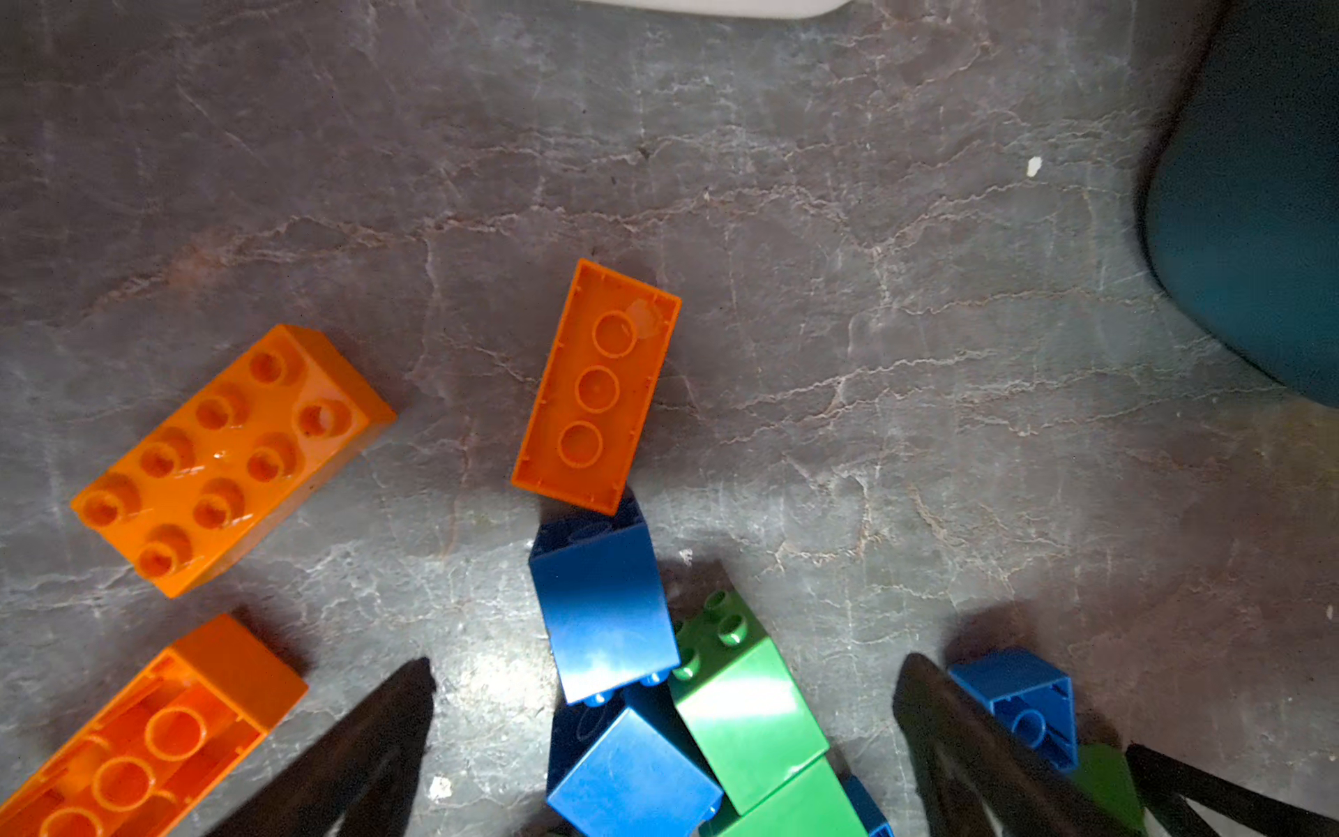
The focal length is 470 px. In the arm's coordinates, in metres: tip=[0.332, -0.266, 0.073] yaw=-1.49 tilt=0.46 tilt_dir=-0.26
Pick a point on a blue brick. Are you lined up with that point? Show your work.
Blue brick: pixel (593, 556)
Where the gripper would land: (640, 615)
Error right in the image ≈ -0.012 m
Error up in the image ≈ 0.016 m
Image right, in the arm's axes = (cos(yaw), sin(yaw)) = (cos(-1.49), sin(-1.49)) = (0.081, -0.997)
Image up, in the arm's axes = (-sin(yaw), cos(yaw)) = (0.997, 0.081)
Move = error right × image right + error up × image up = -0.012 × (0.081, -0.997) + 0.016 × (0.997, 0.081) = (0.015, 0.013) m
Target = tip + move = (0.332, -0.266) + (0.015, 0.013) = (0.347, -0.253) m
Length of the move = √(0.015² + 0.013²) = 0.01985 m
Lined up (within 0.02 m)? 0.01985 < 0.02, so yes
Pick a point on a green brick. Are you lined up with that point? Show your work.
Green brick: pixel (741, 707)
Where the gripper would land: (640, 615)
Error right in the image ≈ 0.028 m
Error up in the image ≈ -0.026 m
Image right, in the arm's axes = (cos(yaw), sin(yaw)) = (cos(-1.49), sin(-1.49)) = (0.081, -0.997)
Image up, in the arm's axes = (-sin(yaw), cos(yaw)) = (0.997, 0.081)
Move = error right × image right + error up × image up = 0.028 × (0.081, -0.997) + (-0.026) × (0.997, 0.081) = (-0.024, -0.030) m
Target = tip + move = (0.332, -0.266) + (-0.024, -0.030) = (0.308, -0.296) m
Length of the move = √((-0.024)² + (-0.030)²) = 0.038 m
Lined up (within 0.02 m)? 0.038 ≥ 0.02, so no
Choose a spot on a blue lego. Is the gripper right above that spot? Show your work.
Blue lego: pixel (630, 777)
Where the gripper would land: (640, 615)
Error right in the image ≈ -0.003 m
Error up in the image ≈ -0.041 m
Image right, in the arm's axes = (cos(yaw), sin(yaw)) = (cos(-1.49), sin(-1.49)) = (0.081, -0.997)
Image up, in the arm's axes = (-sin(yaw), cos(yaw)) = (0.997, 0.081)
Move = error right × image right + error up × image up = -0.003 × (0.081, -0.997) + (-0.041) × (0.997, 0.081) = (-0.041, 0.000) m
Target = tip + move = (0.332, -0.266) + (-0.041, 0.000) = (0.291, -0.266) m
Length of the move = √((-0.041)² + 0.000²) = 0.041 m
Lined up (within 0.02 m)? 0.041 ≥ 0.02, so no
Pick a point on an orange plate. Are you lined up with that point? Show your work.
Orange plate: pixel (616, 326)
Where the gripper would land: (640, 615)
Error right in the image ≈ -0.004 m
Error up in the image ≈ 0.075 m
Image right, in the arm's axes = (cos(yaw), sin(yaw)) = (cos(-1.49), sin(-1.49)) = (0.081, -0.997)
Image up, in the arm's axes = (-sin(yaw), cos(yaw)) = (0.997, 0.081)
Move = error right × image right + error up × image up = -0.004 × (0.081, -0.997) + 0.075 × (0.997, 0.081) = (0.074, 0.010) m
Target = tip + move = (0.332, -0.266) + (0.074, 0.010) = (0.406, -0.256) m
Length of the move = √(0.074² + 0.010²) = 0.075 m
Lined up (within 0.02 m)? 0.075 ≥ 0.02, so no
